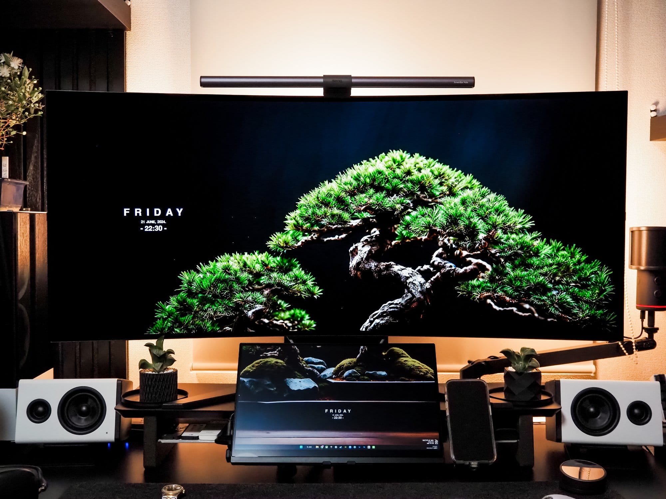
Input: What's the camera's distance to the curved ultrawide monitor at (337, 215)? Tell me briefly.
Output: The curved ultrawide monitor at (337, 215) is at a depth of 1.143 meters.
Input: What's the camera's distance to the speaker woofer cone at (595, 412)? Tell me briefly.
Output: The speaker woofer cone at (595, 412) is at a depth of 1.126 meters.
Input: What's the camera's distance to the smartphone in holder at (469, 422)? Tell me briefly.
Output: The smartphone in holder at (469, 422) is at a depth of 1.071 meters.
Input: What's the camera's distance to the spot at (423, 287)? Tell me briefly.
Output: The spot at (423, 287) is at a depth of 1.145 meters.
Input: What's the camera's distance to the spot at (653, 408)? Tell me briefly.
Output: The spot at (653, 408) is at a depth of 1.107 meters.
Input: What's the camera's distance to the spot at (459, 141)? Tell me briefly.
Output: The spot at (459, 141) is at a depth of 1.138 meters.
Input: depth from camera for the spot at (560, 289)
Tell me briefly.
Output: The spot at (560, 289) appears at a camera distance of 1.139 meters.
